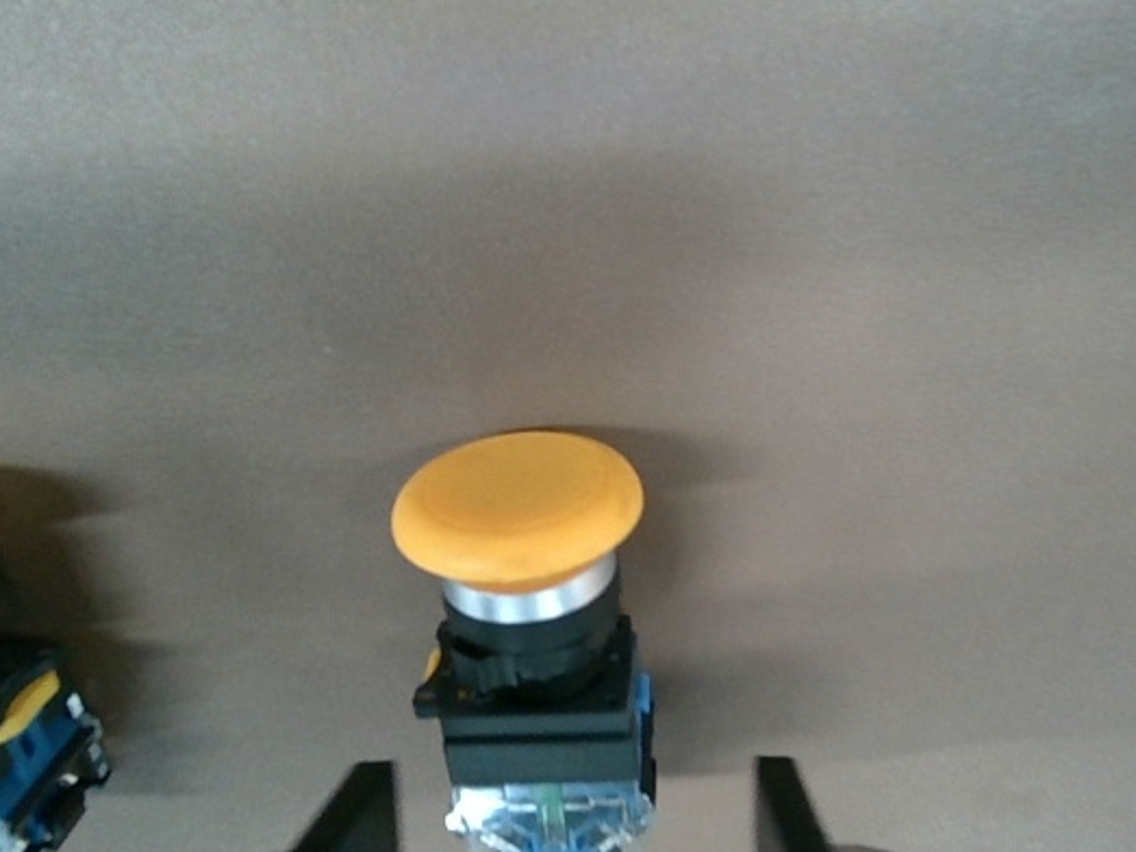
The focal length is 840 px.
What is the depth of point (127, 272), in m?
0.134
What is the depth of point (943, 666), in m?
0.166
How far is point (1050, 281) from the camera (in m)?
0.133
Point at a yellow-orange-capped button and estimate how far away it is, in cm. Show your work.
Location: (515, 511)
Endpoints: (392, 511), (639, 511)
Size in pixels = 639 - 392 = 247 px
Physical size ~ 3.7 cm
Distance from the camera = focal length * physical size / size in pixels = 840 * 3.7 / 247 = 12.6 cm
